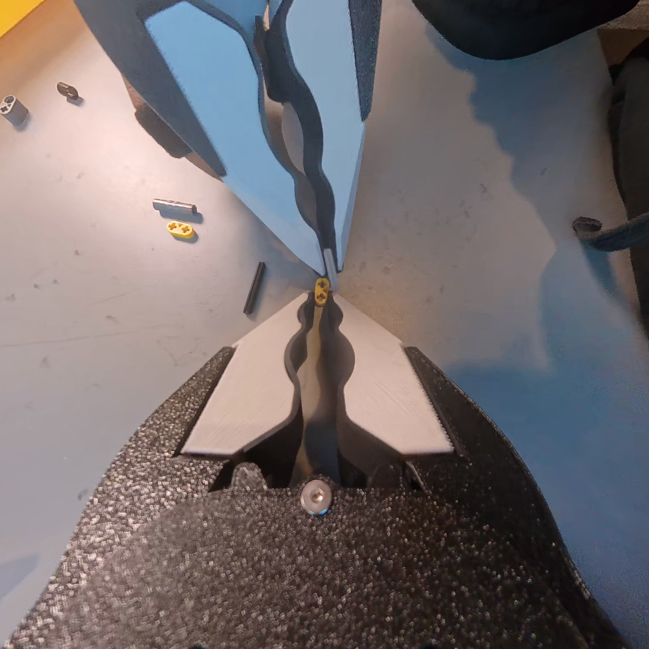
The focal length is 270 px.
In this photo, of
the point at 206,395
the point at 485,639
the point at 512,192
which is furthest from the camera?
the point at 512,192

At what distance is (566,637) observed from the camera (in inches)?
1.48

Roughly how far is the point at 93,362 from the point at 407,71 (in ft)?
0.912

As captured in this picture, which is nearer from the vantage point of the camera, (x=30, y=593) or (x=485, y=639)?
(x=485, y=639)

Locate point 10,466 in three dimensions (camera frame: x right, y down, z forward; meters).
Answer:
(-0.151, 0.068, 0.131)

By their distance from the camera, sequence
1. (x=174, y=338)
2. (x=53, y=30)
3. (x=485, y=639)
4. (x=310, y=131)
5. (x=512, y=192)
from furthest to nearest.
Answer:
(x=53, y=30) > (x=512, y=192) > (x=174, y=338) > (x=310, y=131) > (x=485, y=639)

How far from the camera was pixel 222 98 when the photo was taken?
0.088 metres

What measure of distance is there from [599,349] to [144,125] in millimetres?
248

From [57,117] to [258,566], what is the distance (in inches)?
11.05

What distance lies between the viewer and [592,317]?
0.153m

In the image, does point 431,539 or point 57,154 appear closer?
point 431,539

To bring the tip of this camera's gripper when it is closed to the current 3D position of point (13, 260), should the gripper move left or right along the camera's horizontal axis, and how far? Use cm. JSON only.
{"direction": "left", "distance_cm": 17.9}

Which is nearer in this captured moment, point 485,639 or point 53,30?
point 485,639

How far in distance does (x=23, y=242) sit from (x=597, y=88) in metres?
0.393

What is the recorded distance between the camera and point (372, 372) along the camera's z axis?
8.6 cm

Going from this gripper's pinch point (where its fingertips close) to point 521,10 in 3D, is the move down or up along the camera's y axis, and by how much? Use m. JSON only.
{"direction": "up", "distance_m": 0.199}

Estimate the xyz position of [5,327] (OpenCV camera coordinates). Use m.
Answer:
(-0.173, 0.002, 0.147)

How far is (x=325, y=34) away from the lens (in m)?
0.091

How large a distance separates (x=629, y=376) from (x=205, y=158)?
227mm

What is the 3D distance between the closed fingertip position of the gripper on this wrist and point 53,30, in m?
0.289

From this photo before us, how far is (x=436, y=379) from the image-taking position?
0.084 metres

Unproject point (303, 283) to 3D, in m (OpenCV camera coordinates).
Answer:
(-0.012, -0.024, 0.157)

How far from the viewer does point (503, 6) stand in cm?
18.5

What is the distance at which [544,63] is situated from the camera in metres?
0.200

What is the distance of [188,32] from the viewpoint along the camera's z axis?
0.257ft

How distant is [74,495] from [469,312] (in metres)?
0.220

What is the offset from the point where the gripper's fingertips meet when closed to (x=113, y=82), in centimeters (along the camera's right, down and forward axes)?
(-14.8, -15.5, 3.8)
